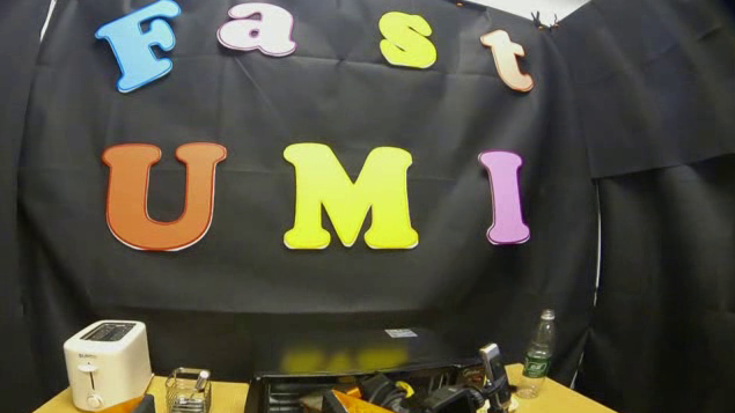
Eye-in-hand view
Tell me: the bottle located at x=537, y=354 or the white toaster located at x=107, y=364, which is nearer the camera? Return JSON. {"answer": "white toaster"}
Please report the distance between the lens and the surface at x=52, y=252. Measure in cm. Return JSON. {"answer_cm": 62.6}
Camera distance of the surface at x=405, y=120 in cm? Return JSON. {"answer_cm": 97.3}
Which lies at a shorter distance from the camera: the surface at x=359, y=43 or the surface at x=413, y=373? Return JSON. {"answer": "surface at x=413, y=373"}
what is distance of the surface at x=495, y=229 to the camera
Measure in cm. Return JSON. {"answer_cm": 95.9}
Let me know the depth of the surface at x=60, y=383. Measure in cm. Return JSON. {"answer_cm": 58.7}
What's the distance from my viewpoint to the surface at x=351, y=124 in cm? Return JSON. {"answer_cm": 91.8}
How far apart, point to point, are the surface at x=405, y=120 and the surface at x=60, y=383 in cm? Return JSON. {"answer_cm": 121.5}
